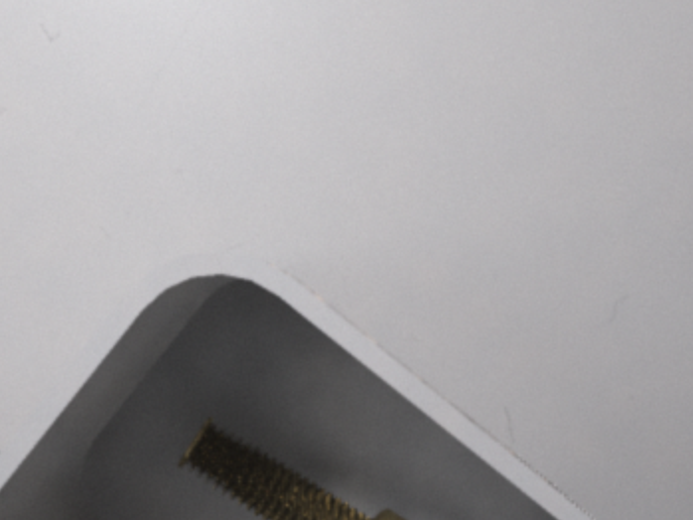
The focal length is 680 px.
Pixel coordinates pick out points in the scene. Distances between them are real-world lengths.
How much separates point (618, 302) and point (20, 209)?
21.0 centimetres

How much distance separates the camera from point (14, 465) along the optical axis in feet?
0.474

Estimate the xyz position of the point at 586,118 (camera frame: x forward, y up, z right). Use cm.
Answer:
(24.4, 4.9, 8.4)

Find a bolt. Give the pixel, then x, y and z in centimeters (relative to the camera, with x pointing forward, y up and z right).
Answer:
(316, 519), at (20.8, -8.3, -1.0)

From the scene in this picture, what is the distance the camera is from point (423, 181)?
241 mm

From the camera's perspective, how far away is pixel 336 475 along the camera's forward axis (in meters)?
0.233

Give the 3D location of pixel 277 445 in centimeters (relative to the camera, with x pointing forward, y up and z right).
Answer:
(23.2, -6.5, -2.4)

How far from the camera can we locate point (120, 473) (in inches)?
9.02

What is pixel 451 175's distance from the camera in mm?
241

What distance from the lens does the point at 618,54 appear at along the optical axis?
0.806ft

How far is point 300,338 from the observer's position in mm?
234

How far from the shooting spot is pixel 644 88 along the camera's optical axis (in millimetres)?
246

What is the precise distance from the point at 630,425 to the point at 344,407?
105 millimetres
